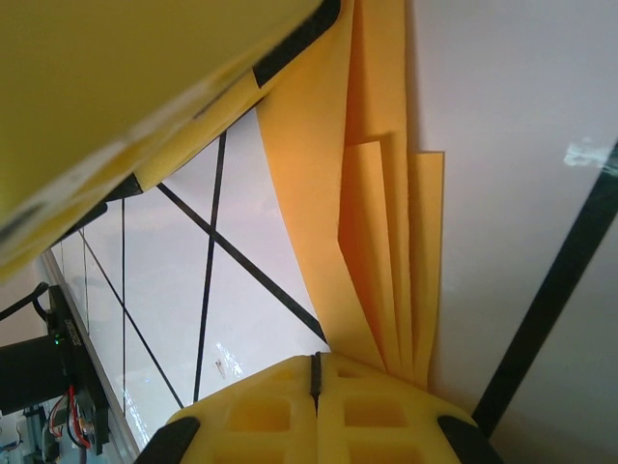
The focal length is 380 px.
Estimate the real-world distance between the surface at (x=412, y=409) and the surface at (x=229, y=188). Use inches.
Roughly 3.4 in in a straight line.
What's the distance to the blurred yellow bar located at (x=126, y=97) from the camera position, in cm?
It's about 2.8 cm away.
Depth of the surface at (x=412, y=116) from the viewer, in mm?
The surface at (x=412, y=116) sits about 71 mm away.
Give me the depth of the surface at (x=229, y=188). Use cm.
12.4 cm, roughly.
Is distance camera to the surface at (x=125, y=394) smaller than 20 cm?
No.
